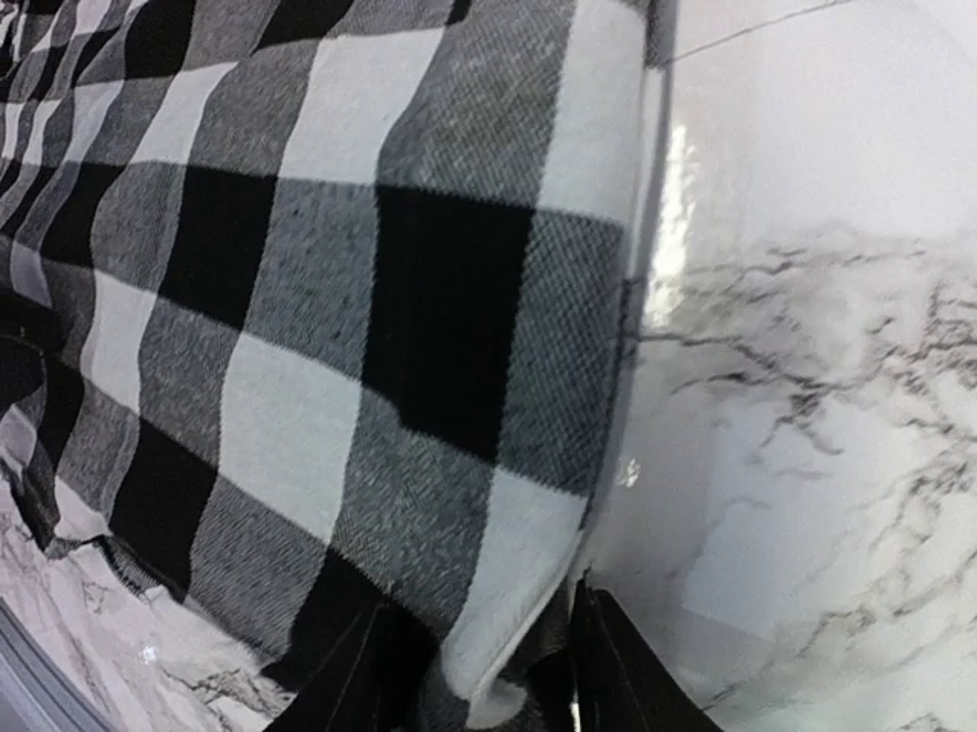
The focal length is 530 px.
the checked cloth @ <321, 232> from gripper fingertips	8.9 cm
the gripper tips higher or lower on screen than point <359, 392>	lower
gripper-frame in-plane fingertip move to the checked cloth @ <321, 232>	left by 3.5 cm, up by 6.5 cm
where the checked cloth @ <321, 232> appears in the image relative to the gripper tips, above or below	above
